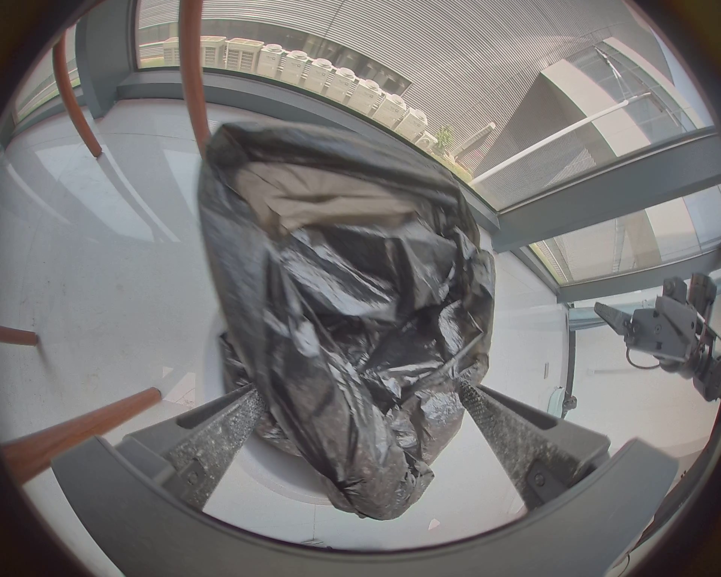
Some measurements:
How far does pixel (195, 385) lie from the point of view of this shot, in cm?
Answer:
It's about 23.6 cm away.
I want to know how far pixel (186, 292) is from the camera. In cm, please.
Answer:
Maybe 25.4 cm.
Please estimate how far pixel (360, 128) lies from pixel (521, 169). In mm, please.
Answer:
My estimate is 555 mm.
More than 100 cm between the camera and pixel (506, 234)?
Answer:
No.
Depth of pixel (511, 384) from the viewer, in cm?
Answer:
Around 69.2 cm.
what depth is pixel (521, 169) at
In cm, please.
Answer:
It's about 48.5 cm away.
